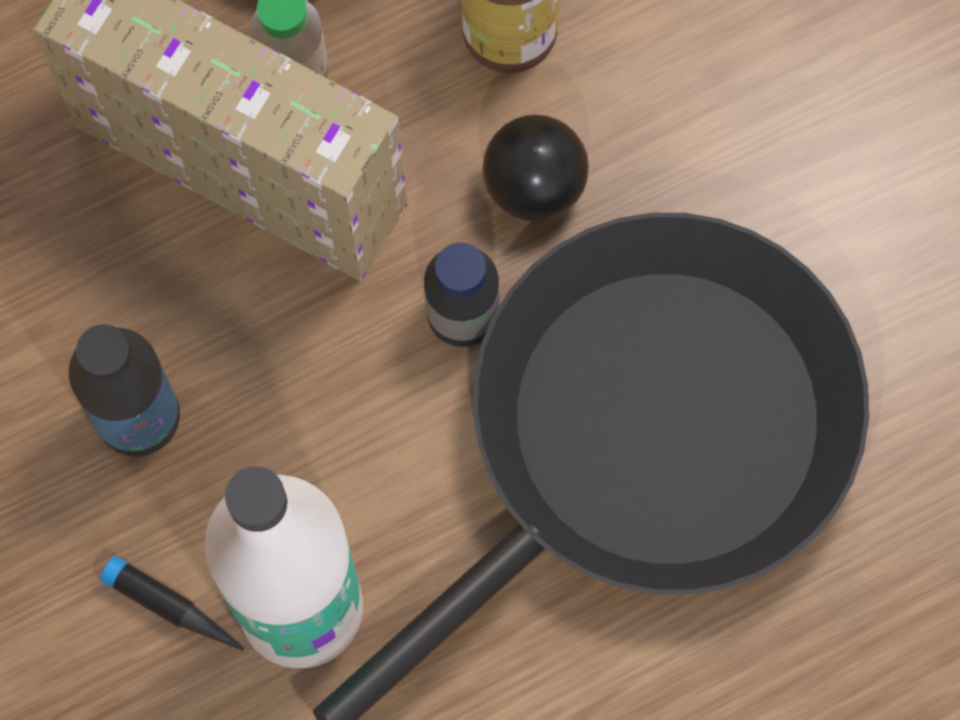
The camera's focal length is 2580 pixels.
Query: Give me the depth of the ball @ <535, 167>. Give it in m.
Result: About 1.58 meters
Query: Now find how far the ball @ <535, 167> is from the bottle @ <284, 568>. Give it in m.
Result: About 0.35 meters
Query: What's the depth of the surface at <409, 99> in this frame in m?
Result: About 1.66 meters
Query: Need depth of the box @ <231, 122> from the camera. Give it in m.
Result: About 1.49 meters
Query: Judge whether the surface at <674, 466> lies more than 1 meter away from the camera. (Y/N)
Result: Y
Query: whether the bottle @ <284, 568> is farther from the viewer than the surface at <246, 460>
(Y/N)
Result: N
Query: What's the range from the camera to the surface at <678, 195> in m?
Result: About 1.64 meters
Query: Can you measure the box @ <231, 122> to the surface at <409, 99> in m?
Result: About 0.20 meters
